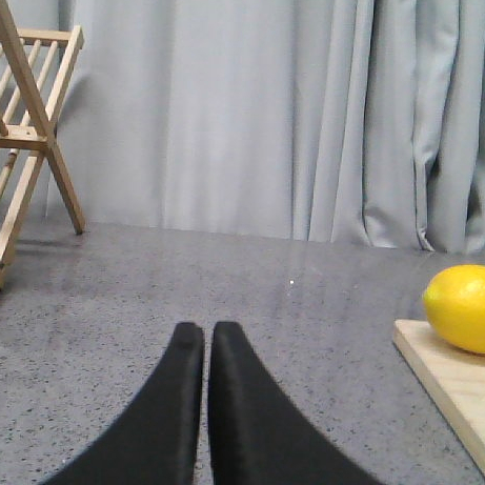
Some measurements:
Q: lateral offset of the lemon at pixel [480, 306] from the end effector's fingertips. Reply in plain English.
Around 19.4 centimeters right.
In gripper-forward terms, how far away is the lemon at pixel [480, 306] from the tips? Reply in plain English.
22.2 centimeters in the pointing direction.
